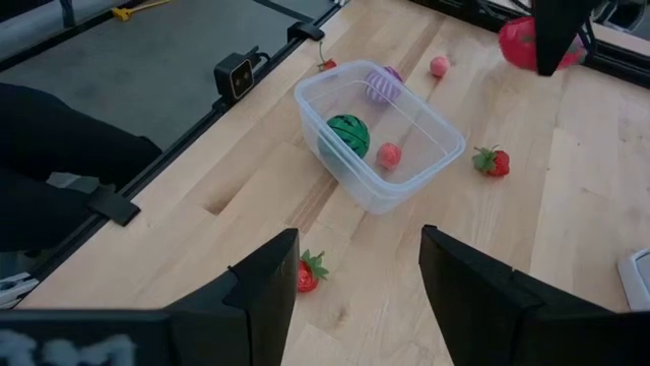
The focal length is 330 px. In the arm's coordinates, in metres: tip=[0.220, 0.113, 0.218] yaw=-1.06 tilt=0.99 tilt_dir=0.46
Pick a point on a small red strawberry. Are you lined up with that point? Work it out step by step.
Small red strawberry: at (491, 161)
Where the gripper would land if it went straight down: (318, 352)
Error right in the image ≈ 0.214 m
Error up in the image ≈ 0.218 m
Image right, in the arm's axes = (cos(yaw), sin(yaw)) = (cos(-1.06), sin(-1.06)) = (0.489, -0.872)
Image up, in the arm's axes = (-sin(yaw), cos(yaw)) = (0.872, 0.489)
Move = error right × image right + error up × image up = 0.214 × (0.489, -0.872) + 0.218 × (0.872, 0.489) = (0.295, -0.080) m
Goal = tip + move = (0.220, 0.113) + (0.295, -0.080) = (0.515, 0.033) m
Length of the move = √(0.295² + (-0.080)²) = 0.306 m
Lined up (within 0.02 m)? 0.306 ≥ 0.02, so no
